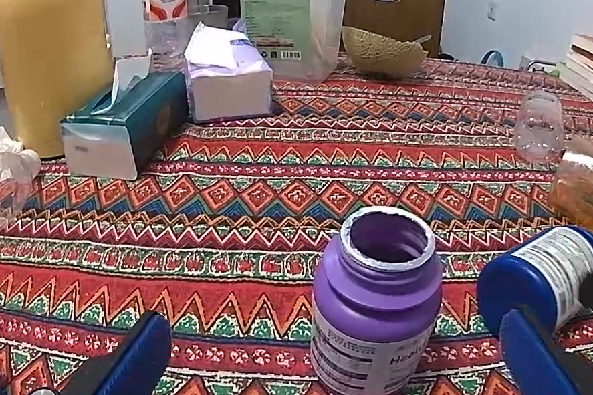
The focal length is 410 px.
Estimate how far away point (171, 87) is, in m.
0.422
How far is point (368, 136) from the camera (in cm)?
47.3
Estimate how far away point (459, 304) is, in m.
0.273
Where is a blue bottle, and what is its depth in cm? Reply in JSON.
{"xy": [541, 277], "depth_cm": 20.7}
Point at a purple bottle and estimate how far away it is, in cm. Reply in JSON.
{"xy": [374, 302], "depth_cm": 16.6}
